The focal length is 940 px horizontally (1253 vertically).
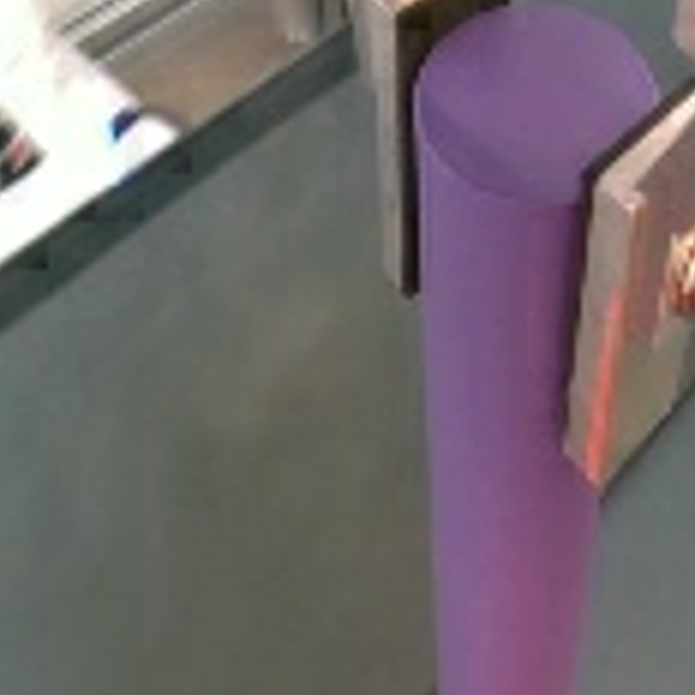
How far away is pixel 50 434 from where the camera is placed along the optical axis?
1.247 ft

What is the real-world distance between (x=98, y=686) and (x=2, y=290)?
121 mm

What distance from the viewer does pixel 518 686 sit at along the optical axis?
0.629ft

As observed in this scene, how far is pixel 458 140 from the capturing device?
127 mm

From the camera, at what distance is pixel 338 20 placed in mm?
1050

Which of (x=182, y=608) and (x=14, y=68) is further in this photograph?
(x=14, y=68)

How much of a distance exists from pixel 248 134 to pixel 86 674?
0.187 meters

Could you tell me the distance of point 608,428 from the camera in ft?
0.424

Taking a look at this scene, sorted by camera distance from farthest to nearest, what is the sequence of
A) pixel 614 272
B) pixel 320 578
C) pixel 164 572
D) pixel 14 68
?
pixel 14 68 → pixel 320 578 → pixel 164 572 → pixel 614 272

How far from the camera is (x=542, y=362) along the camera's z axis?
139 millimetres

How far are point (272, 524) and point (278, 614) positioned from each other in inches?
1.18

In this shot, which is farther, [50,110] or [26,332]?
[50,110]

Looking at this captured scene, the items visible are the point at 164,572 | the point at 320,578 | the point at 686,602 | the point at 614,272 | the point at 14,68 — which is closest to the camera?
the point at 614,272

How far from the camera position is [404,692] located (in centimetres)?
43.7

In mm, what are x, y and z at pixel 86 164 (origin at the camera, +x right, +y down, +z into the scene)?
(-146, -75, 567)

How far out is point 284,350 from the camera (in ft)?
1.404

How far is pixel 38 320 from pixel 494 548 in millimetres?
263

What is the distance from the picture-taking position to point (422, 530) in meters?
0.449

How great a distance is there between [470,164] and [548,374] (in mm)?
30

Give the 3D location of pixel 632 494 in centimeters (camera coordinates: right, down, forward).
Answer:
(15.8, 6.1, 50.7)

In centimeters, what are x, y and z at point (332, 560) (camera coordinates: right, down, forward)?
(-0.7, 7.3, 42.8)

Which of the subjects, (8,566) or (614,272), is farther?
(8,566)

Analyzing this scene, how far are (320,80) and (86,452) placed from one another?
0.557ft
